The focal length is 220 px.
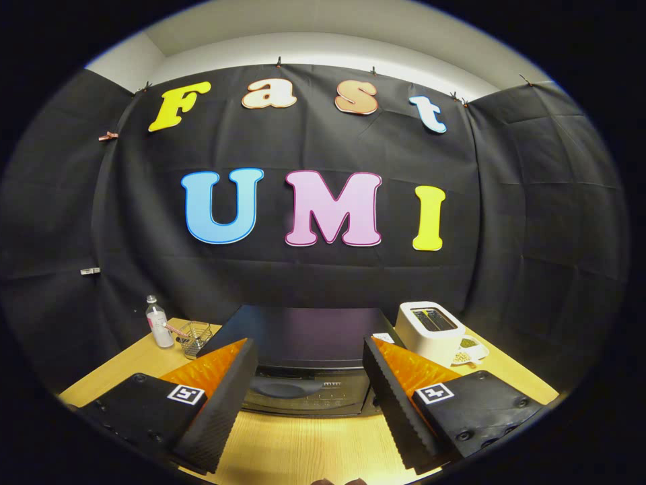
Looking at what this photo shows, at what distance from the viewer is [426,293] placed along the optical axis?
2.818 ft

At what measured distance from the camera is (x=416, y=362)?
9.4cm

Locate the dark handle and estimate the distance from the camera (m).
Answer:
(284, 387), 0.213 m

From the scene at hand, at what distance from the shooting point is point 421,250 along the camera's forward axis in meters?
0.846

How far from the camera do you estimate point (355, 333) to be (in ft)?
1.103

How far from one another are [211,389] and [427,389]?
0.301ft

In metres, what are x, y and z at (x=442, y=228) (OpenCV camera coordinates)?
(0.521, -0.077, 0.861)

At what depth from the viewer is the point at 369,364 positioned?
11.5 centimetres

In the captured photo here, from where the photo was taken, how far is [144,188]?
0.644 metres

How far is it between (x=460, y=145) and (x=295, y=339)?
121.4 centimetres

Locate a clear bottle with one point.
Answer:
(158,323)

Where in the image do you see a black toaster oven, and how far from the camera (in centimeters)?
[307, 350], 28.4 centimeters

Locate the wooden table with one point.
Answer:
[290,448]

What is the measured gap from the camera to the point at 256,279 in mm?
749

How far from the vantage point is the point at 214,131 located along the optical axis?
692mm

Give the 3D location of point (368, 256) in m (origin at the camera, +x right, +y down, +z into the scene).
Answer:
(0.170, 0.061, 0.809)

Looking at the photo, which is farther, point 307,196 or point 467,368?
point 307,196

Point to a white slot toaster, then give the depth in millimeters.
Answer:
(431, 328), 405 millimeters

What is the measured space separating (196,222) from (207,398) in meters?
0.783

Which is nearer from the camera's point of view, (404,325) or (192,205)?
(404,325)

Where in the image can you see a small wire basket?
[196, 337]

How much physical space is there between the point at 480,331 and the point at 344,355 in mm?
1020

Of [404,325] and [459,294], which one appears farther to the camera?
[459,294]
